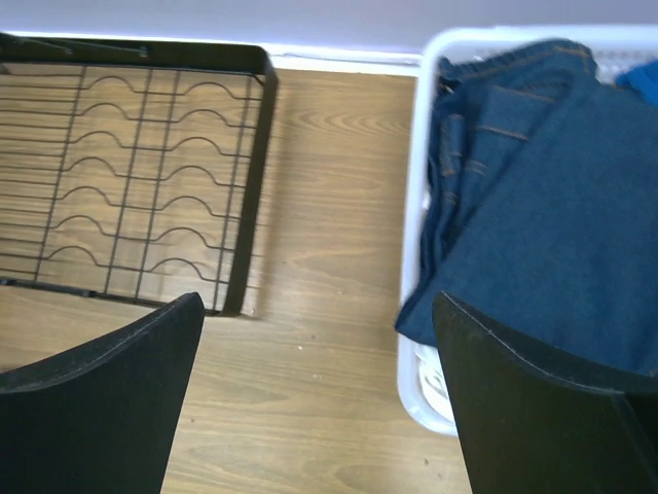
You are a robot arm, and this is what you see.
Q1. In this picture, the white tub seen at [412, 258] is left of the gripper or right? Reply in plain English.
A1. To bring the tool in line with the white tub seen at [412, 258], nudge it right.

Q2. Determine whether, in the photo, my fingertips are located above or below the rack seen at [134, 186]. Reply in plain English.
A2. The fingertips appear below the rack seen at [134, 186] in the photo.

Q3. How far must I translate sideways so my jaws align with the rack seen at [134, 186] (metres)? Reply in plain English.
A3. The side-to-side move that centers the gripper on the rack seen at [134, 186] is 0.231 metres left.

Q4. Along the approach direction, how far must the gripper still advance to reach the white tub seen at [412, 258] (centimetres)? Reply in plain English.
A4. For the fingertips to be even with the white tub seen at [412, 258], the arm must advance 12.4 centimetres.

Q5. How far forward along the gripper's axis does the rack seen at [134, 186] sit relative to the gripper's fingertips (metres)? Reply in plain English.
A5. The fingertips would come level with the rack seen at [134, 186] after a forward move of 0.292 metres.

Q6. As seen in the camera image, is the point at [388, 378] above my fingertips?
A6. No.

